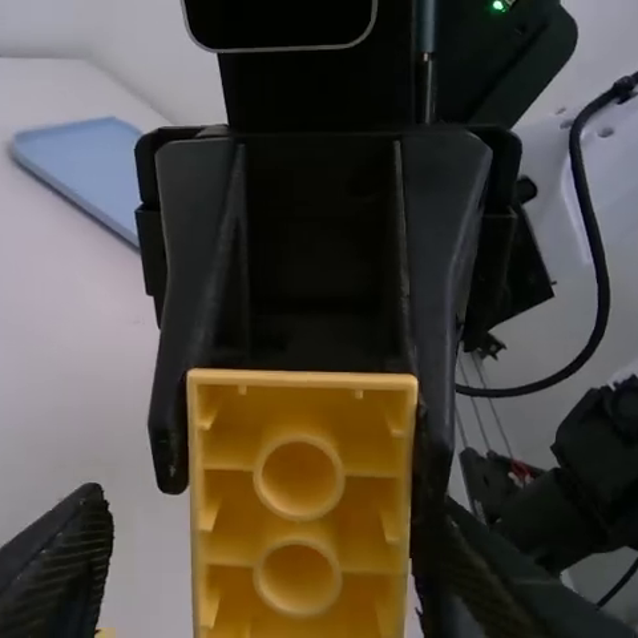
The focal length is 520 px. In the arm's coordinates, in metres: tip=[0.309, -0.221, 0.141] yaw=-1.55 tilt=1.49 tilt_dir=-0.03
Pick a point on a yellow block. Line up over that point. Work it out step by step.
Yellow block: pixel (301, 455)
Going straight down, the gripper lands at: (257, 512)
Gap right in the picture ≈ -0.005 m (as if seen from straight overhead; perspective puts the point's pixel right of the landing spot)
Gap up in the picture ≈ -0.007 m (as if seen from straight overhead; perspective puts the point's pixel above the landing spot)
Picture right, in the arm's axes = (cos(yaw), sin(yaw)) = (cos(-1.55), sin(-1.55)) = (0.021, -1.000)
Picture up, in the arm's axes = (-sin(yaw), cos(yaw)) = (1.000, 0.021)
Move = gap right · picture right + gap up · picture up = -0.005 · (0.021, -1.000) + (-0.007) · (1.000, 0.021) = (-0.007, 0.005) m
New position = tip + move = (0.309, -0.221) + (-0.007, 0.005) = (0.302, -0.216) m
Length of the move = √((-0.007)² + 0.005²) = 0.009 m
Lined up before moving (within 0.02 m)? 0.009 < 0.02, so yes
